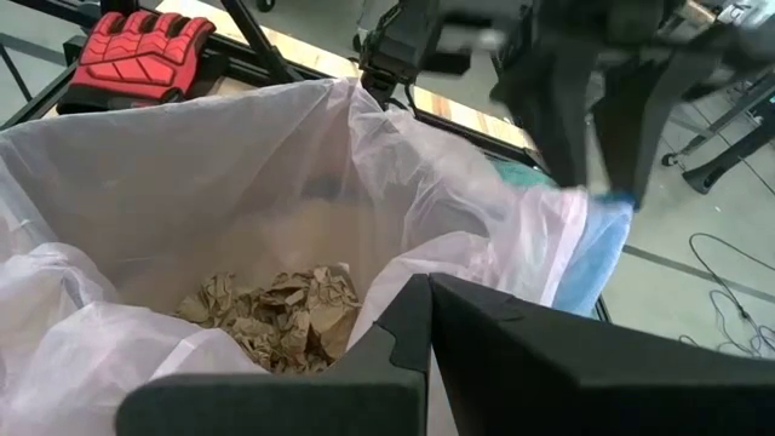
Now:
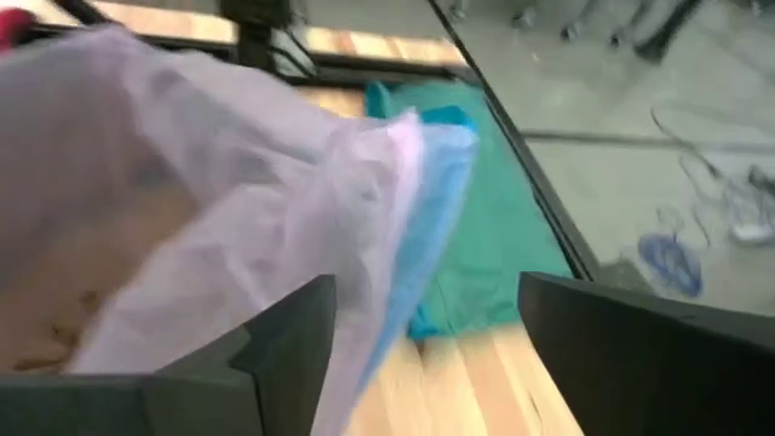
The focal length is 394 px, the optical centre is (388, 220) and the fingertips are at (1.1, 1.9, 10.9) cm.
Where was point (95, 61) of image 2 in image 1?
[331, 99]
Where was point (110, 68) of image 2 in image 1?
[342, 107]
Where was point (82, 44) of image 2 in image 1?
[330, 85]
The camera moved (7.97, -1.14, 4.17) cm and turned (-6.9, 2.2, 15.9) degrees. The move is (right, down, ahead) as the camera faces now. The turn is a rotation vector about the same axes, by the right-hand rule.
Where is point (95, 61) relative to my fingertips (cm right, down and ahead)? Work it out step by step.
In image 1: (331, 99)
Lens distortion: small
Corrected for the turn = (331, 99) rotated by (6.9, -2.2, -15.9) degrees = (273, 68)
Disparity in x = 273 - 95 = 178 px
Pixels from centre = 273 - 388 = -115 px
Depth = (focal length · move right - pixels from centre · move ahead) / disparity = (394 · 7.97 - (-115) · 4.17) / 178 = (3140.18 - (-479.55)) / 178 = 3619.73 / 178 = 20.3 cm
Right of the camera ≈ -15.4 cm
Down from the camera ≈ -8.3 cm
Offset = (right, down, depth) - fingertips = (-15.4, -8.3, 20.3) - (1.1, 1.9, 10.9) = (-16.5, -10.2, 9.4) cm
Between the fingers? no
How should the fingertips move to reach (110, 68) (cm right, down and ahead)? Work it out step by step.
In image 1: (342, 107)
Lens distortion: small
Corrected for the turn = (342, 107) rotated by (6.9, -2.2, -15.9) degrees = (287, 73)
Disparity in x = 287 - 110 = 177 px
Pixels from centre = 287 - 388 = -101 px
Depth = (focal length · move right - pixels from centre · move ahead) / disparity = (394 · 7.97 - (-101) · 4.17) / 177 = (3140.18 - (-421.17)) / 177 = 3561.35 / 177 = 20.1 cm
Right of the camera ≈ -14.4 cm
Down from the camera ≈ -7.9 cm
Offset = (right, down, depth) - fingertips = (-14.4, -7.9, 20.1) - (1.1, 1.9, 10.9) = (-15.5, -9.8, 9.2) cm
Between the fingers? no
